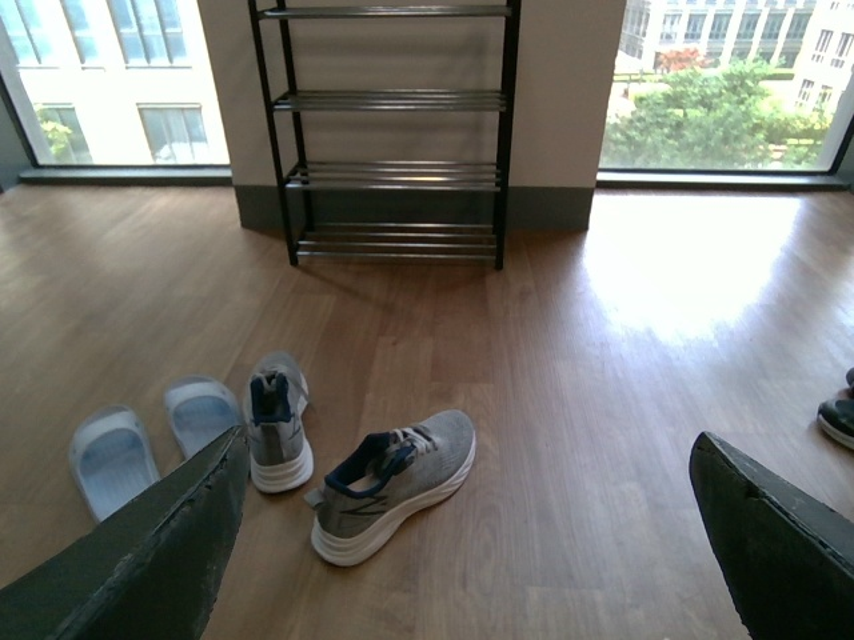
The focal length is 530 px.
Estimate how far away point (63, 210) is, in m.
1.58
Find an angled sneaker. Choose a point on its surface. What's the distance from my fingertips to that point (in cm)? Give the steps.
Where the fingertips would meet: pixel (469, 445), depth ≈ 10.0 cm
Angled sneaker: pixel (404, 470), depth ≈ 64.0 cm
Ahead = object depth − fingertip depth = 64.0 − 10.0 = 54.0 cm
Right of the fingertips ≈ -3.5 cm
Down from the fingertips ≈ 15.1 cm
Distance = √(ahead² + right² + down²) = √(54.0² + (-3.5)² + 15.1²) = 56.2 cm
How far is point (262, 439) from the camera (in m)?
0.69
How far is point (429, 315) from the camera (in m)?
1.07
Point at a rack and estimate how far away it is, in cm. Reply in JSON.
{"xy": [307, 183], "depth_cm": 136.3}
